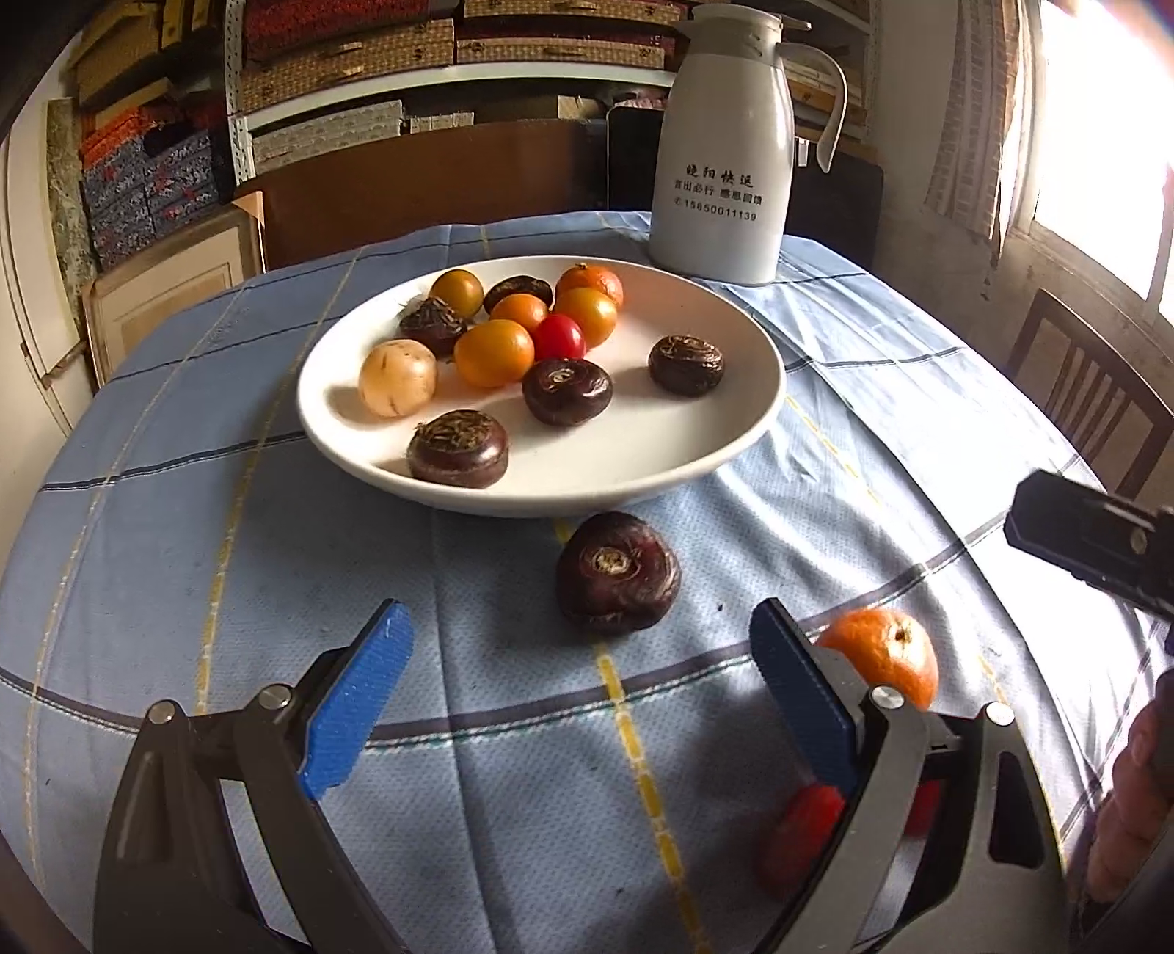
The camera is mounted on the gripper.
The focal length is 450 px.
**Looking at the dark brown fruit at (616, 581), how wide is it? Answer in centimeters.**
4.0

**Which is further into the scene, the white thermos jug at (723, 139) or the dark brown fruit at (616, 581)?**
white thermos jug

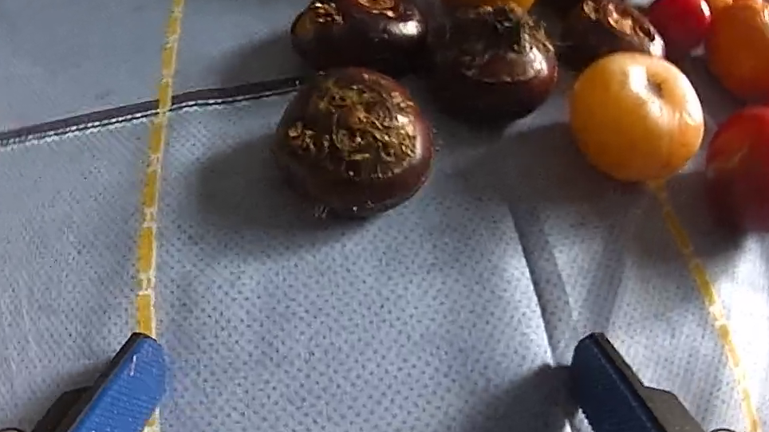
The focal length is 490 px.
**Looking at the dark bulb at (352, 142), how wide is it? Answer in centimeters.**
3.9

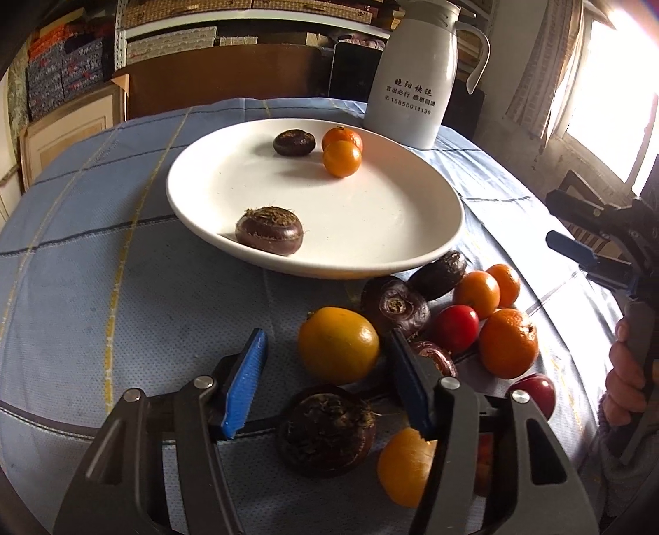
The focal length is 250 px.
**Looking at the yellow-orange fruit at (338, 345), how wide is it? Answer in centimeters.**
3.7

